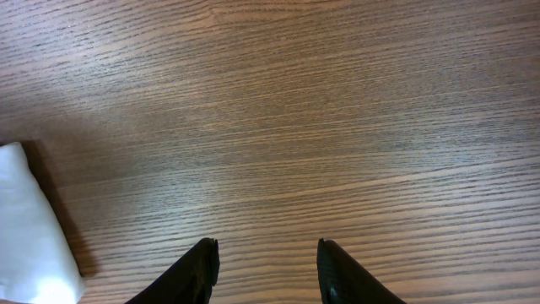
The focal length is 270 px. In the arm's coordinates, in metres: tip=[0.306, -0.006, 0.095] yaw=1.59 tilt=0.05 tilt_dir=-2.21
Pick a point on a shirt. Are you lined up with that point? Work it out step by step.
Shirt: pixel (24, 228)
Spot straight below the gripper: (274, 141)
Error right in the picture ≈ -0.211 m
Error up in the picture ≈ -0.082 m
Picture right, in the arm's axes = (cos(yaw), sin(yaw)) = (cos(1.59), sin(1.59)) = (-0.019, 1.000)
Picture up, in the arm's axes = (-sin(yaw), cos(yaw)) = (-1.000, -0.019)
Move = error right × picture right + error up × picture up = -0.211 × (-0.019, 1.000) + (-0.082) × (-1.000, -0.019) = (0.086, -0.209) m
New position = tip + move = (0.306, -0.006) + (0.086, -0.209) = (0.392, -0.215) m
Distance to move = √(0.086² + (-0.209)²) = 0.226 m
Lined up (within 0.02 m)? 0.226 ≥ 0.02, so no
